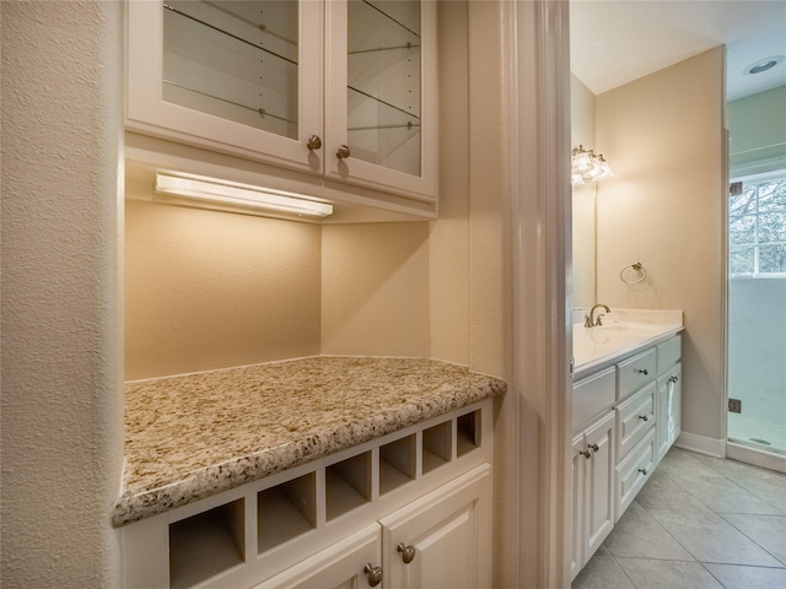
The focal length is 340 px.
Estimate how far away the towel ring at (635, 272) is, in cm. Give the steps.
Opposite edges: (619, 274), (647, 274)
Actual size ≈ 19.7 cm
Size in pixels = 647 - 619 = 28 px
Depth = focal length * actual size / size in pixels = 340 * 19.7 / 28 = 239.2 cm
